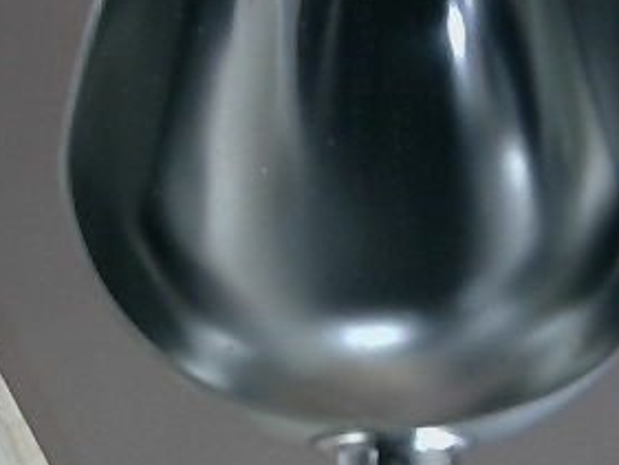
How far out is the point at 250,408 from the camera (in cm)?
13.1

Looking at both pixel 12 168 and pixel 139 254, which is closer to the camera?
pixel 139 254

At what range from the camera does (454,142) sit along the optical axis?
138mm

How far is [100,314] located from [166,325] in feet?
0.786

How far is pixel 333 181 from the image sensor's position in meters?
0.134

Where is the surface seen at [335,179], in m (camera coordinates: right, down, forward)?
(0.003, -0.007, 0.134)

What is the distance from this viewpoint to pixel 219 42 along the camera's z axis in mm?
145

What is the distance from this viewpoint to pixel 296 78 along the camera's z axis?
0.458 ft

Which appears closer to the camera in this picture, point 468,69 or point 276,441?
point 468,69

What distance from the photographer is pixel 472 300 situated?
0.132 m

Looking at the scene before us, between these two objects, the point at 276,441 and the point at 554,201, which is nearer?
the point at 554,201

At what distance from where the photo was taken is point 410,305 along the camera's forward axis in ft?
0.425

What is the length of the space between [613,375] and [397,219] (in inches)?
9.94

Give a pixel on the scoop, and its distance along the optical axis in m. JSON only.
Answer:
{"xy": [382, 98], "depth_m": 0.139}

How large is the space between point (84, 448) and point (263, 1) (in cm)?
25.9

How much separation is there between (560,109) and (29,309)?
26.6 centimetres

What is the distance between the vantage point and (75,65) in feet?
1.238

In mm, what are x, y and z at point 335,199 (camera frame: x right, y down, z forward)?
(3, -4, 133)
